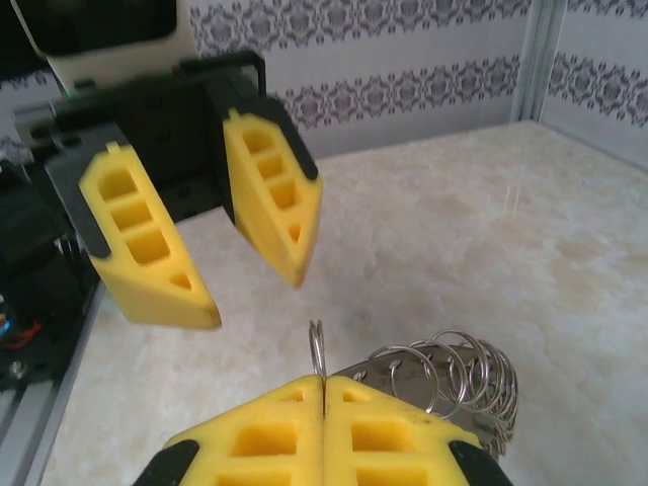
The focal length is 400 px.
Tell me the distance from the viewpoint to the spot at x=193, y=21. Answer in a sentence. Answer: The spot at x=193, y=21 is at a depth of 0.57 m.
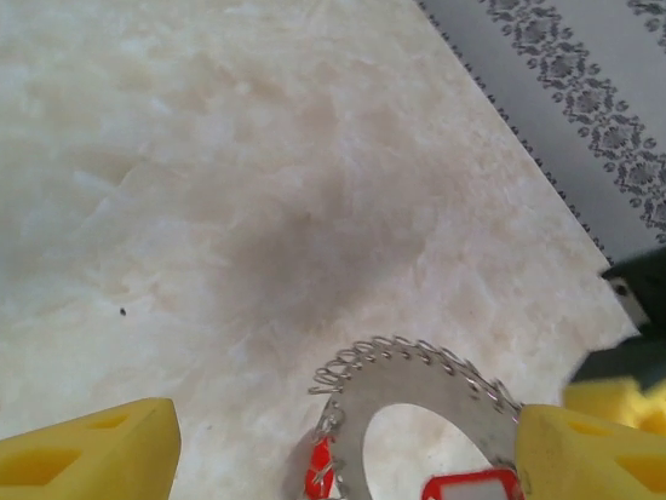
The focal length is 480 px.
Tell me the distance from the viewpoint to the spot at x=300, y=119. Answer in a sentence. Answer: The spot at x=300, y=119 is at a depth of 0.43 m.
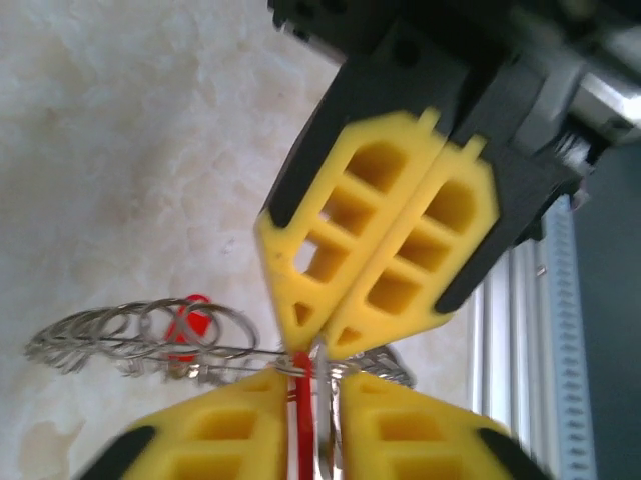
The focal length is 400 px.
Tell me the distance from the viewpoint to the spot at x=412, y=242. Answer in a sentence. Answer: The spot at x=412, y=242 is at a depth of 0.09 m.
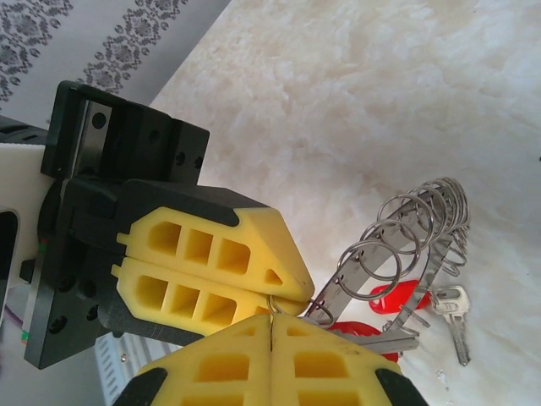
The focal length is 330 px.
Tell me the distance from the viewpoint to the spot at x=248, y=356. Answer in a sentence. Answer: The spot at x=248, y=356 is at a depth of 0.07 m.
